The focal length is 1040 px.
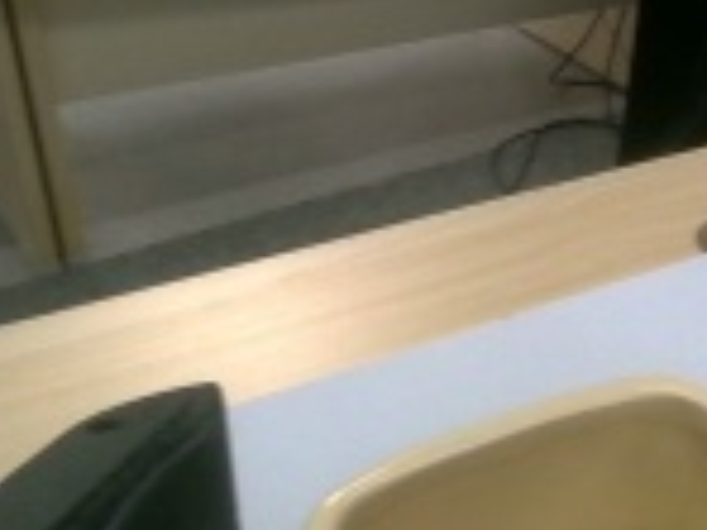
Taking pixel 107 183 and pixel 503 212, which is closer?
pixel 503 212

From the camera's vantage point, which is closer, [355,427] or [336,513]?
[336,513]

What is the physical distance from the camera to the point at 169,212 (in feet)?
5.391

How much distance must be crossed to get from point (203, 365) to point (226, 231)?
1295 millimetres

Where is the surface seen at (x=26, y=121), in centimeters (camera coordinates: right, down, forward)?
(-38.6, -17.1, 142.5)

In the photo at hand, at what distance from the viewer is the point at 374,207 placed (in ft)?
5.742

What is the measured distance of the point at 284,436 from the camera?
1.073 feet

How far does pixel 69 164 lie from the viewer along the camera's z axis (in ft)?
4.938

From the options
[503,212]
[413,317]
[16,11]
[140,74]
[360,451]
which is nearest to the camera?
[360,451]

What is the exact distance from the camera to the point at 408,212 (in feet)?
5.706

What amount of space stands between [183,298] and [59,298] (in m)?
1.140

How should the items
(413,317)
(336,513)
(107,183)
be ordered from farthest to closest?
(107,183) > (413,317) > (336,513)

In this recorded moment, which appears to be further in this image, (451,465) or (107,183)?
(107,183)

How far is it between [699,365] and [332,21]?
1.280 m

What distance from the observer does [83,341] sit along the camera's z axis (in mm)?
399

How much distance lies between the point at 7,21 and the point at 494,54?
0.903 meters

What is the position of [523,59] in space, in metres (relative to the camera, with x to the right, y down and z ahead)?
(0.326, -0.391, 1.994)

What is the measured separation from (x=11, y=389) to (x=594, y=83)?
1.778m

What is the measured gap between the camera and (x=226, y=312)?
1.359 ft

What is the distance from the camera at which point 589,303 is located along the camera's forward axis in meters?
0.385

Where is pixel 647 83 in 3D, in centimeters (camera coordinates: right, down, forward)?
(40.8, -25.6, 142.2)

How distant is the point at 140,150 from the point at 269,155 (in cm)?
19.8

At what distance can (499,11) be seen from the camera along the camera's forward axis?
5.624ft
